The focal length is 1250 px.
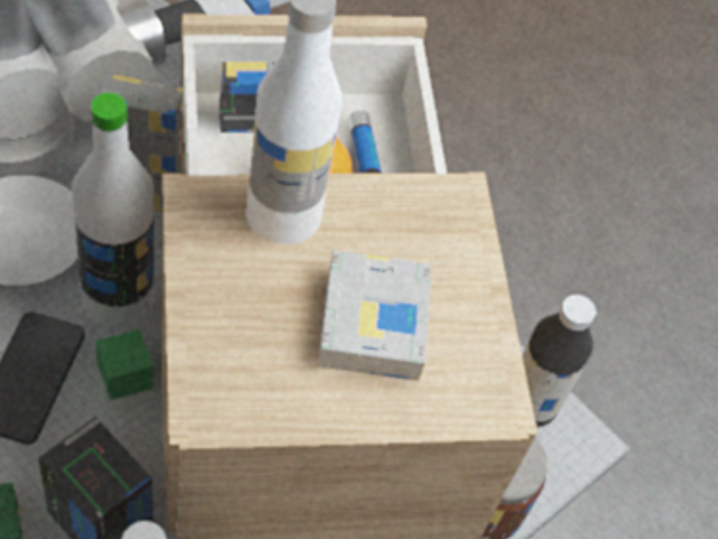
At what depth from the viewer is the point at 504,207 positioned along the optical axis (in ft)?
7.500

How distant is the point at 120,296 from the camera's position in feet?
4.093

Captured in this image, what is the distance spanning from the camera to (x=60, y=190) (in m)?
1.363

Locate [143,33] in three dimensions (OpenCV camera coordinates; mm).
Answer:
(-230, -252, 1334)

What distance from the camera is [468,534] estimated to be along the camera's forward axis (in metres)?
1.057

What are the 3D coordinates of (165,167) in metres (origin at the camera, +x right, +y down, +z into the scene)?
(-0.206, -0.108, 1.319)

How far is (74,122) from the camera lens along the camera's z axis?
1443 millimetres

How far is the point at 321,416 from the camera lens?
0.902m

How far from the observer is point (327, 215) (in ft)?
3.302

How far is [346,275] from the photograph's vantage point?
37.07 inches

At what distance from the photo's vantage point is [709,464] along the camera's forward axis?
203.8 centimetres

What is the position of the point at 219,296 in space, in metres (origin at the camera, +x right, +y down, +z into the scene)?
(-0.107, 0.021, 0.949)
